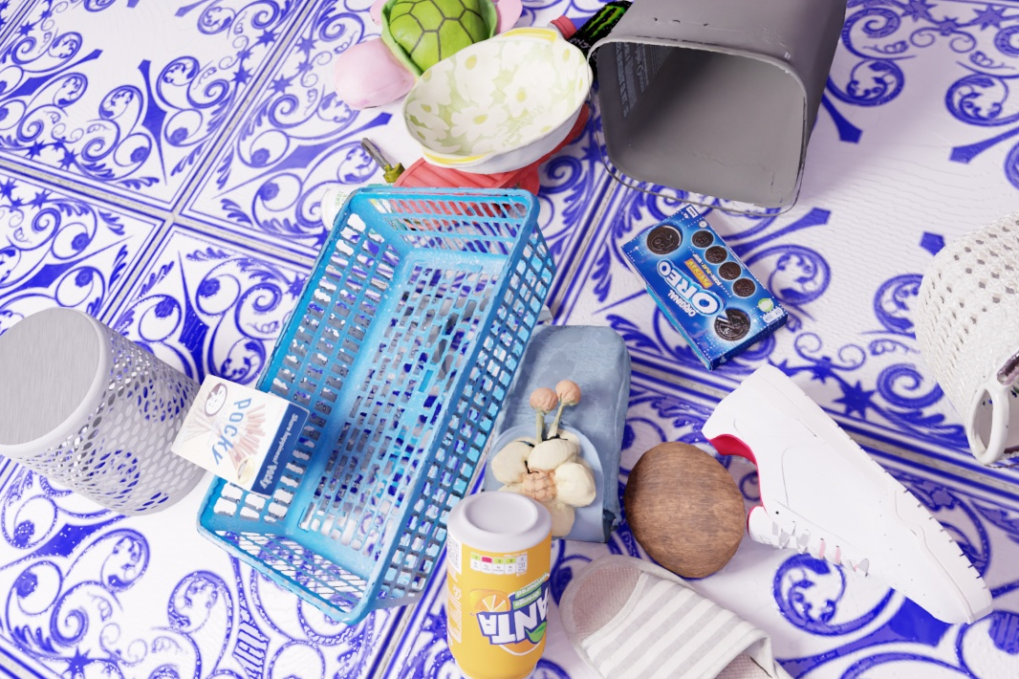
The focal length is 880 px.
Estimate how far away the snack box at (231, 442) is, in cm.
78.5
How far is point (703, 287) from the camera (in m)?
0.801
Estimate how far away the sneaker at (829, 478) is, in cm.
67.5
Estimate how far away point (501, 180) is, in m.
0.893
